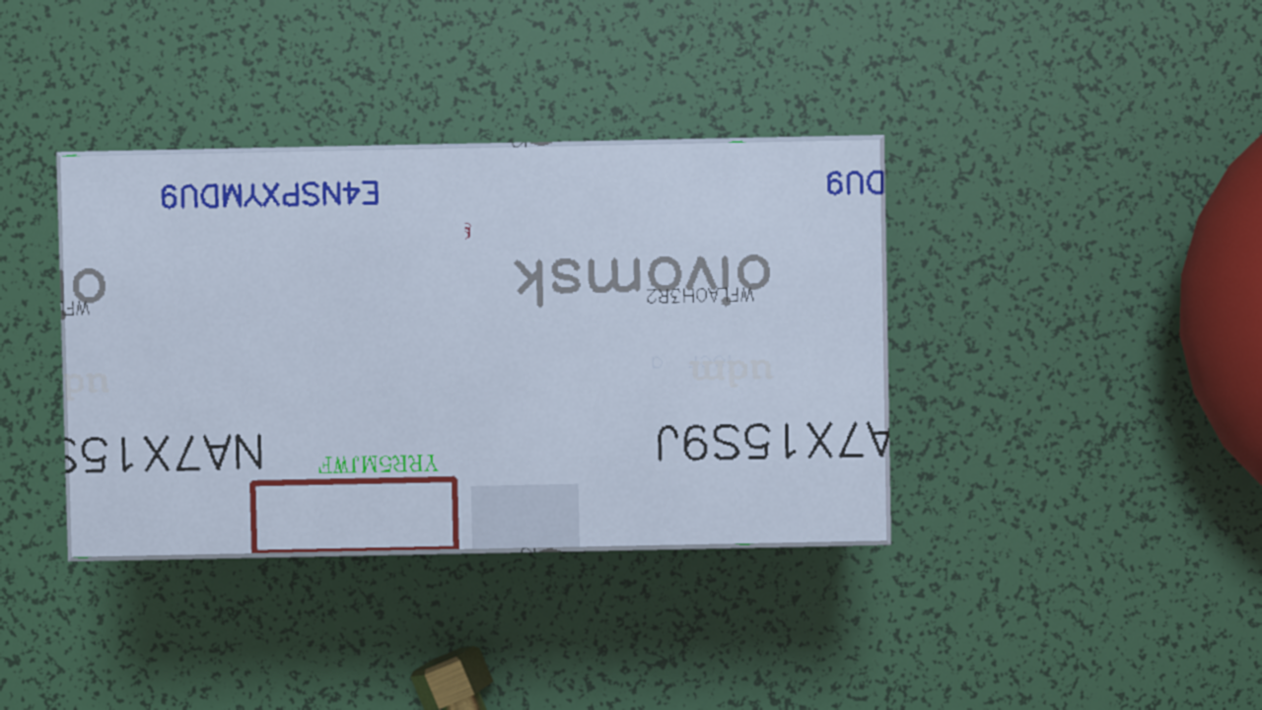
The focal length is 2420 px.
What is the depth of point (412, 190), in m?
0.388
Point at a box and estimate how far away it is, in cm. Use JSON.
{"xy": [474, 348], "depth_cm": 38.9}
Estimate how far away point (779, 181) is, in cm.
38.8
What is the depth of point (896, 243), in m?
0.467
